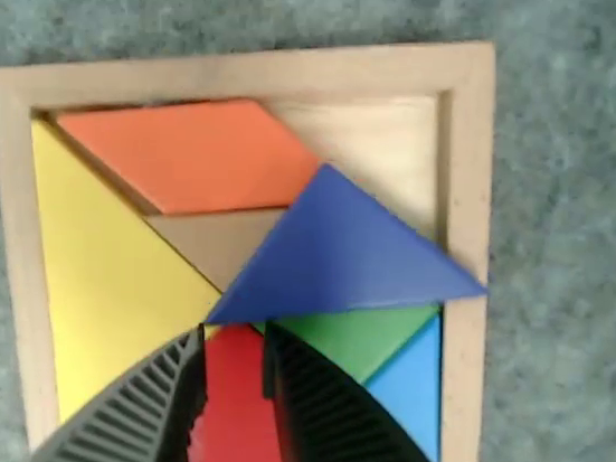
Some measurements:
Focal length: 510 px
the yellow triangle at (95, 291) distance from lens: 12.8 centimetres
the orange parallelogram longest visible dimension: 5.0 centimetres
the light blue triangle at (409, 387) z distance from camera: 12.8 centimetres
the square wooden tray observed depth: 12.0 centimetres
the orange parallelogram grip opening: 2.6 centimetres
